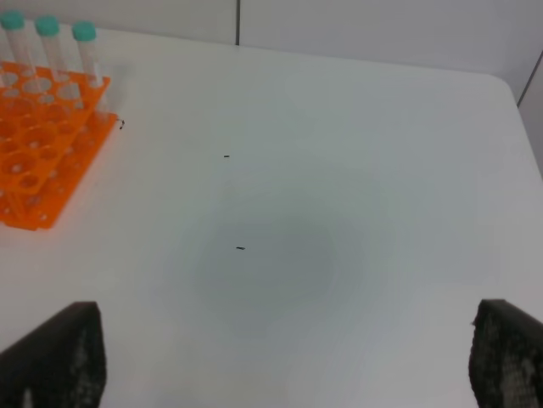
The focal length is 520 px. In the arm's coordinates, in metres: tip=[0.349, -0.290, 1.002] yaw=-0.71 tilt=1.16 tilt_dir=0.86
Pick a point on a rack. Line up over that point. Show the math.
Rack: pixel (42, 162)
Spot straight below the gripper: below the image
Offset right in the image ≈ -0.191 m
Offset up in the image ≈ 0.282 m
Image right, in the arm's axes = (cos(yaw), sin(yaw)) = (cos(-0.71), sin(-0.71)) = (0.758, -0.652)
Image up, in the arm's axes = (-sin(yaw), cos(yaw)) = (0.652, 0.758)
Move = offset right * image right + offset up * image up = -0.191 * (0.758, -0.652) + 0.282 * (0.652, 0.758) = (0.039, 0.338) m
Goal = tip + move = (0.349, -0.290) + (0.039, 0.338) = (0.388, 0.048) m
Distance to move = sqrt(0.039^2 + 0.338^2) = 0.340 m
Lined up to begin with (within 0.02 m)? 0.340 >= 0.02, so no
